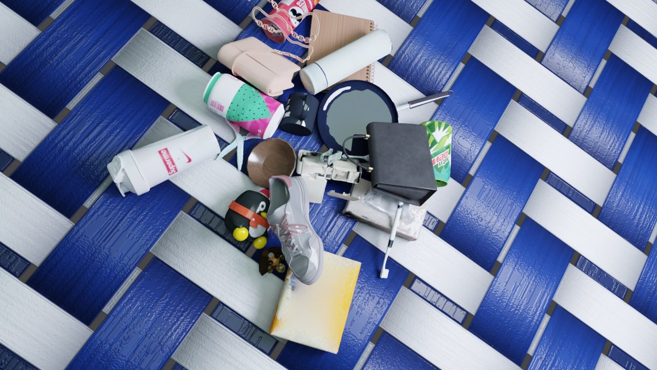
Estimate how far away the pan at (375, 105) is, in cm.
113.5
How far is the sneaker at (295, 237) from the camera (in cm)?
93.5
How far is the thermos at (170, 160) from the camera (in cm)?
99.1
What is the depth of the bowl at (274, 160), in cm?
105.0
